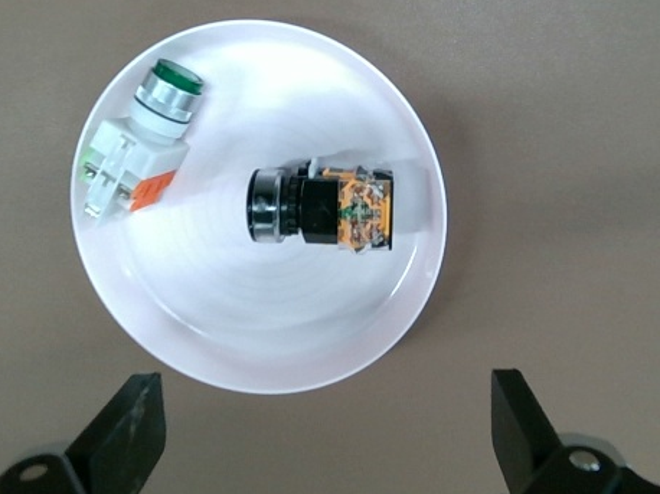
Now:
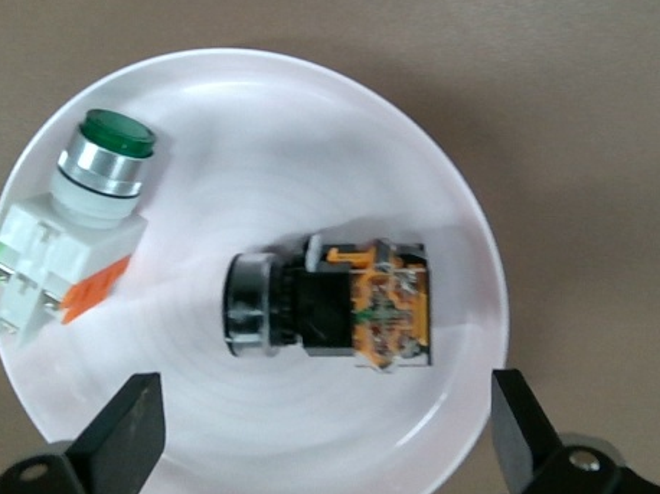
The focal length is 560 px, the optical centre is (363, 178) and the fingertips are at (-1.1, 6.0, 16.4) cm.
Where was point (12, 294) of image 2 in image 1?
[96, 186]
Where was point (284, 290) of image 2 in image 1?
[291, 193]
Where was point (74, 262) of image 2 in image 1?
[144, 164]
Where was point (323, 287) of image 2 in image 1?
[319, 190]
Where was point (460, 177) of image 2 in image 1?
[422, 125]
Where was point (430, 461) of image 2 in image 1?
[385, 332]
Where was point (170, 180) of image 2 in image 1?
[209, 116]
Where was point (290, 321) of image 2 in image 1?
[294, 214]
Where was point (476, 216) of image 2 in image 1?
[430, 154]
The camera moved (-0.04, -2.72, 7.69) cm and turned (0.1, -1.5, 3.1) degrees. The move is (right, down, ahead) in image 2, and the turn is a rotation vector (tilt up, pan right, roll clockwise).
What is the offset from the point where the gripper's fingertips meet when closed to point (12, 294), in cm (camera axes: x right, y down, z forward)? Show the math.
In image 1: (96, 186)
Lens distortion: small
Corrected for the turn = (96, 186) rotated by (-0.1, 1.5, -3.1) degrees = (115, 201)
Disparity in x = 115 - 12 = 103 px
Pixels from centre = 115 - 363 = -248 px
Depth = (focal length * move right - pixels from centre * move ahead) / disparity = (560 * (-0.04) - (-248) * 7.69) / 103 = (-22.4 - (-1907.12)) / 103 = 1884.72 / 103 = 18.3 cm
Right of the camera ≈ -11.6 cm
Down from the camera ≈ 3.9 cm
From the fingertips = (right, down, depth) - fingertips = (-11.6, 3.9, 18.3) - (-1.1, 6.0, 16.4) = (-10.5, -2.1, 1.9) cm
If I closed now, would that point be between the fingertips? no
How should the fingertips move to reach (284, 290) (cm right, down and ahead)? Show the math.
In image 1: (291, 193)
Lens distortion: small
Corrected for the turn = (291, 193) rotated by (-0.1, 1.5, -3.1) degrees = (307, 197)
Disparity in y = 197 - 290 = -93 px
Pixels from centre = 197 - 178 = 19 px
Depth = (focal length * move down - pixels from centre * move ahead) / disparity = (560 * (-2.72) - 19 * 7.69) / (-93) = (-1523.2 - 146.11) / (-93) = -1669.31 / (-93) = 17.9 cm
Right of the camera = (x - centre x) * depth / focal length = (284 - 363) * 17.9 / 560 = -2.5 cm
Down from the camera = (y - centre y) * depth / focal length = (290 - 178) * 17.9 / 560 = 3.6 cm
From the fingertips = (right, down, depth) - fingertips = (-2.5, 3.6, 17.9) - (-1.1, 6.0, 16.4) = (-1.4, -2.4, 1.5) cm
If I closed now, would that point be between the fingertips? no
